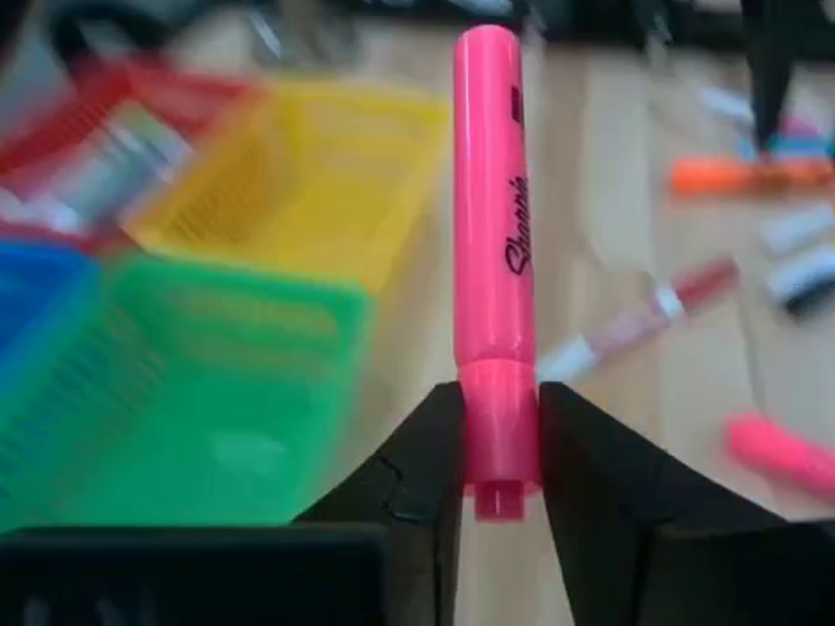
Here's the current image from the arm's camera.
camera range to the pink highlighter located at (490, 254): 11.6 centimetres
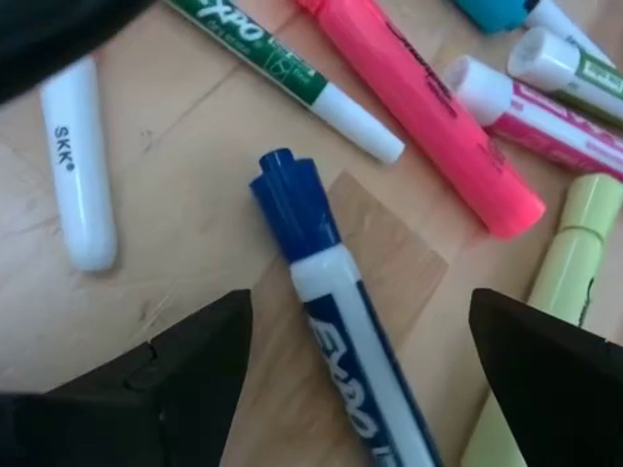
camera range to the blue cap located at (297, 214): 10.0 centimetres
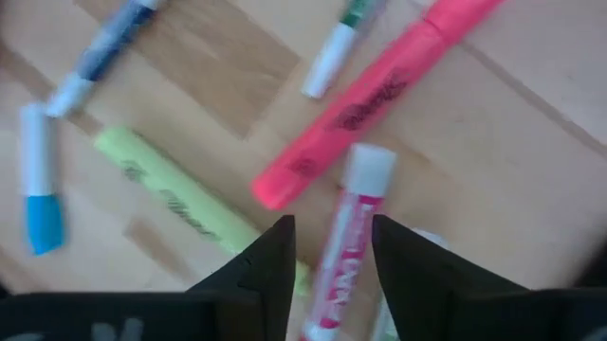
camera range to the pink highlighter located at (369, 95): 11.4 centimetres
